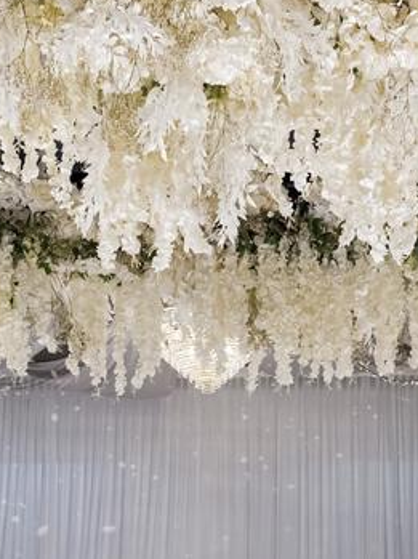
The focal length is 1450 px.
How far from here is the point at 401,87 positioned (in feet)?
8.95

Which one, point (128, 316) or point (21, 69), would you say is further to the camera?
point (128, 316)

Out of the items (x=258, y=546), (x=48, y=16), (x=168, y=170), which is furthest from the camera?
(x=258, y=546)

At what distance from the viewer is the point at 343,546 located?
29.2 ft

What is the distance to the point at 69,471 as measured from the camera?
903cm

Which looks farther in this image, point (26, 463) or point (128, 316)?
point (26, 463)

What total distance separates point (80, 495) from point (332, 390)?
67.4 inches

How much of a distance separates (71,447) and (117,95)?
251 inches

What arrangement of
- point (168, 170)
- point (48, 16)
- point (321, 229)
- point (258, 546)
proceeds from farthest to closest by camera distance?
point (258, 546)
point (321, 229)
point (168, 170)
point (48, 16)

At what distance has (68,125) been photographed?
9.41 ft

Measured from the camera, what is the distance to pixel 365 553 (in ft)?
29.1

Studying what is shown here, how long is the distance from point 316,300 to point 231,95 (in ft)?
7.34

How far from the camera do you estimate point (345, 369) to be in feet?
17.5

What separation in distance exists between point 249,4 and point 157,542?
22.5 ft

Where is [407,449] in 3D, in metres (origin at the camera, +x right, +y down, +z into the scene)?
(1.24, 1.06, 8.97)

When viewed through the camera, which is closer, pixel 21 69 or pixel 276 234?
pixel 21 69

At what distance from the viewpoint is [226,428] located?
9.04m

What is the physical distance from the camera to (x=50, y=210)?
184 inches

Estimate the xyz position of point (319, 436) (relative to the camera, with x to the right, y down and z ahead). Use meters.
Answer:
(0.69, 0.98, 9.02)

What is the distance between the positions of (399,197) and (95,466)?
6.25 m

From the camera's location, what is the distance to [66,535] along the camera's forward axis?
29.5 ft

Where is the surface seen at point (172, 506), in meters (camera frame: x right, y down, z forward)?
(-0.23, 1.42, 9.00)

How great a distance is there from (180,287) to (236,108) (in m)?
2.15
